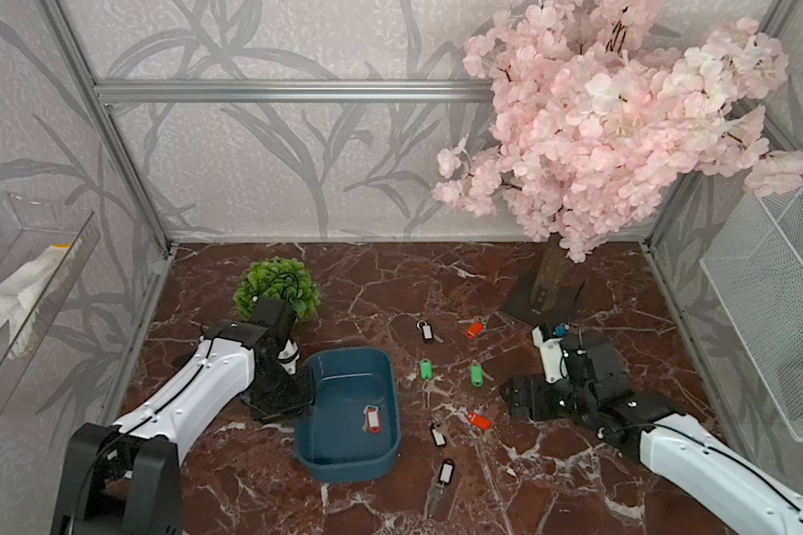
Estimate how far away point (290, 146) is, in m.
1.080
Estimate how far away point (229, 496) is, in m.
0.858
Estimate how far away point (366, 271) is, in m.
1.179
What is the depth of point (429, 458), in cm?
89.7
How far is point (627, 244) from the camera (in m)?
1.261
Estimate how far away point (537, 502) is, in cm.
85.1
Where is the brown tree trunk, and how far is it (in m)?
(543, 296), 1.054 m
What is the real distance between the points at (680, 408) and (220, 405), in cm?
52.3
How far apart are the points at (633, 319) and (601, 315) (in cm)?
6.7
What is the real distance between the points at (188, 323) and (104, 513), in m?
0.665
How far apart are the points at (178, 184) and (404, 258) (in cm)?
53.3
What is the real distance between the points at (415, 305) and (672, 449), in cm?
63.6
